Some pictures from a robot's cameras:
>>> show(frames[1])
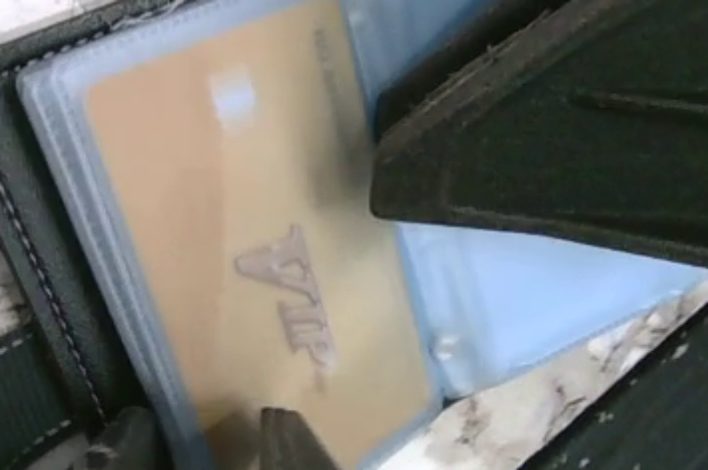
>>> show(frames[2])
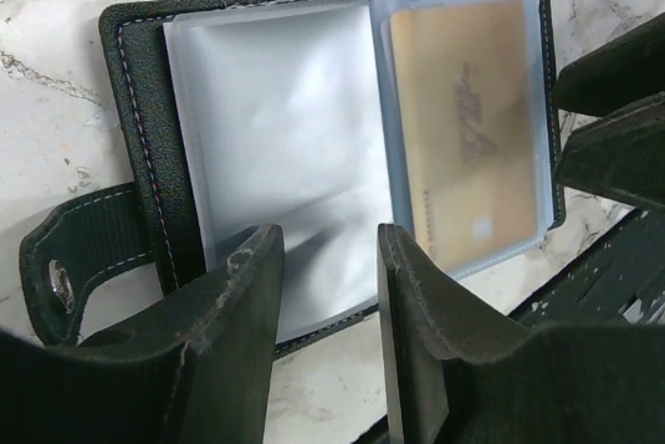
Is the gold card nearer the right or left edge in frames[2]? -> right
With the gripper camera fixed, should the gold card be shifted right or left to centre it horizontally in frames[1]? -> right
